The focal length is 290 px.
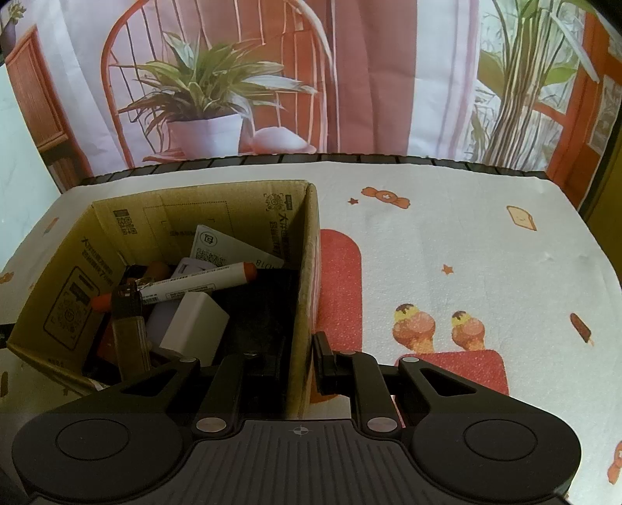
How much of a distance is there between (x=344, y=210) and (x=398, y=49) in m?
0.252

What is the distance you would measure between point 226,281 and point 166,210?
6.9 centimetres

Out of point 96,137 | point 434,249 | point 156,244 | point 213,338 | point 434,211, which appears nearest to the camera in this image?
point 213,338

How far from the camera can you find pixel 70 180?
0.455m

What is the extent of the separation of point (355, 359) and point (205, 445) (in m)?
0.058

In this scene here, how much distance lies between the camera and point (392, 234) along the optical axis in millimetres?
304

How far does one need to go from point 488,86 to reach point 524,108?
9.2cm

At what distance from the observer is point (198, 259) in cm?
19.6

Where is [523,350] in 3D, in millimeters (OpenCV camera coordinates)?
(194, 69, 199)

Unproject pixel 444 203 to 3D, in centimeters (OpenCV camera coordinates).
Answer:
(17.6, -8.9, 33.4)

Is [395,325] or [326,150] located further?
[326,150]

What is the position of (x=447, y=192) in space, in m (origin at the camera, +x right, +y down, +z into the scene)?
(0.192, -0.111, 0.351)

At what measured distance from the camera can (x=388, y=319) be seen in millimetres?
238

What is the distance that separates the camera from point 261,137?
41.6 cm

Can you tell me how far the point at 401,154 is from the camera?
17.19 inches

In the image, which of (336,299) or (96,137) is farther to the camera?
(96,137)

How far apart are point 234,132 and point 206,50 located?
0.474 ft

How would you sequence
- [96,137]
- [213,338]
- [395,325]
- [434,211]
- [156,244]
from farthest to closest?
1. [96,137]
2. [434,211]
3. [395,325]
4. [156,244]
5. [213,338]

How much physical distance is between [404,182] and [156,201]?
12.32 inches

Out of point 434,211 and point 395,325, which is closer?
point 395,325

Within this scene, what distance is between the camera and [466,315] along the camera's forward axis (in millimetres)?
232

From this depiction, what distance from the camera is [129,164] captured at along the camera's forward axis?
44.9 cm

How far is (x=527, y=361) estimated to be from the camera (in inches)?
7.58
